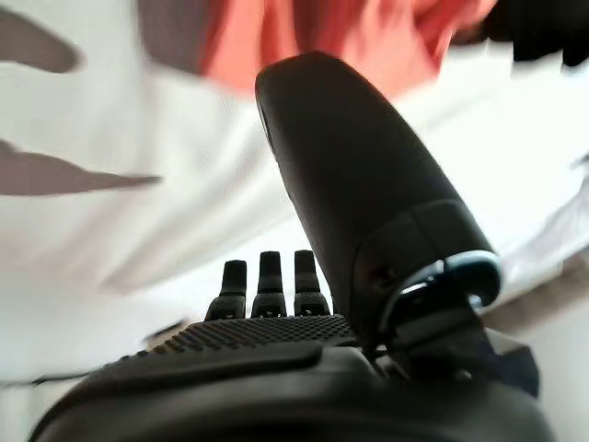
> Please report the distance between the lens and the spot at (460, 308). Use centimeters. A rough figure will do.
5 cm
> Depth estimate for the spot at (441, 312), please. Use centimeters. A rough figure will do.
5 cm
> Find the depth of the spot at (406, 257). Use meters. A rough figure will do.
0.05 m
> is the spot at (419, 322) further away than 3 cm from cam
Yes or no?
Yes
